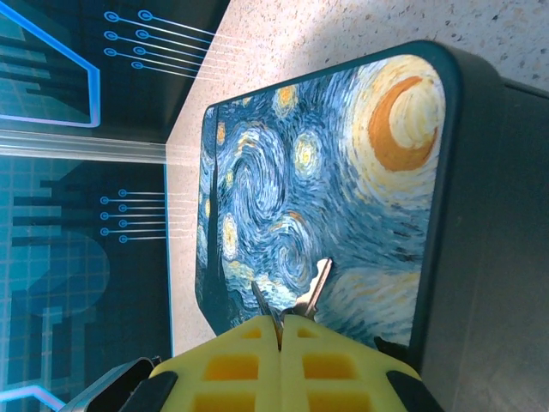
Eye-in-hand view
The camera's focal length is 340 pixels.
<question>The surface at (25, 215) or the surface at (238, 374): which one is farther away from the camera?</question>
<answer>The surface at (25, 215).</answer>
<question>For this image, determine the depth of the key at (316, 288).</question>
<answer>9.9 centimeters.</answer>
<question>Which sits further from the lens, the surface at (465, 328) or the surface at (309, 182)?</question>
<answer>The surface at (309, 182).</answer>
<question>How far is the surface at (274, 290) from where the picture was taken?</question>
<answer>12.4 centimeters.</answer>
